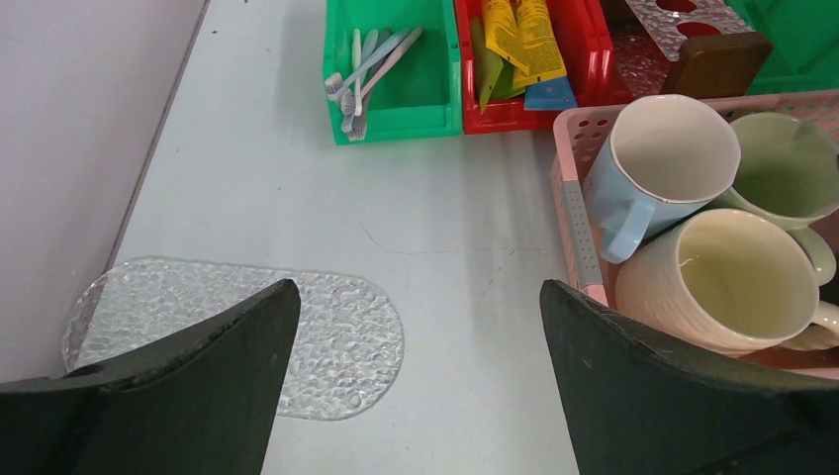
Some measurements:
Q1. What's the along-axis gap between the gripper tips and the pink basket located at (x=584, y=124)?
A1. The pink basket is 0.209 meters ahead.

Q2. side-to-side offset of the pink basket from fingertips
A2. It comes to 0.132 meters to the right.

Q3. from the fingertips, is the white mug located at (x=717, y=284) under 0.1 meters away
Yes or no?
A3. No.

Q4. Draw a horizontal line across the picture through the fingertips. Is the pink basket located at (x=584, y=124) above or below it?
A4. In the picture, the pink basket located at (x=584, y=124) is above the fingertips.

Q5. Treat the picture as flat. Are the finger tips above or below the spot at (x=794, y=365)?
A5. The finger tips appear above the spot at (x=794, y=365) in the picture.

